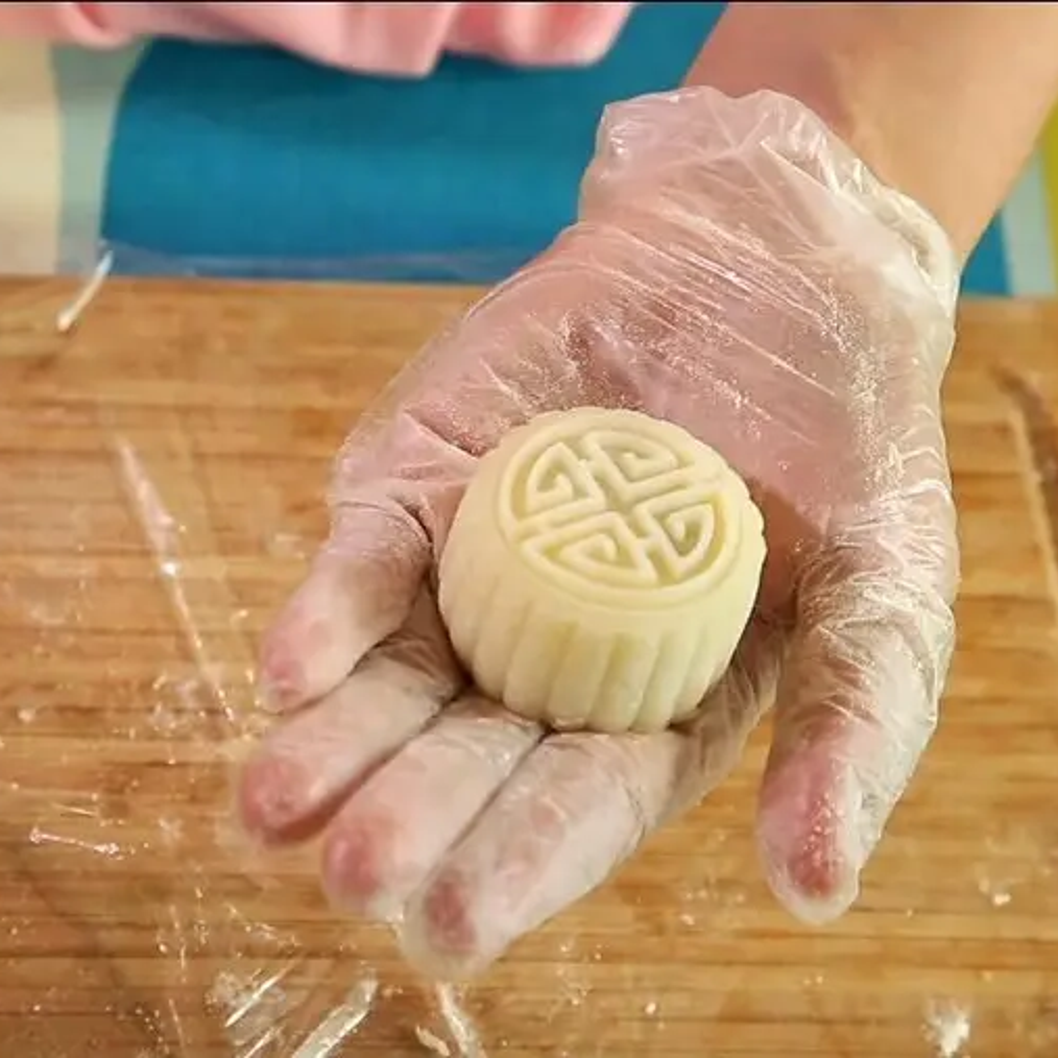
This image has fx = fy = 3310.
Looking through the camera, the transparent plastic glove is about 542 mm away.
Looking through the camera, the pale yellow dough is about 485 mm away.
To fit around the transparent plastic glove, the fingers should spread 99 mm.
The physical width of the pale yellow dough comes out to 48 mm.
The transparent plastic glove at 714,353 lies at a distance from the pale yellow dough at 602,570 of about 71 mm.
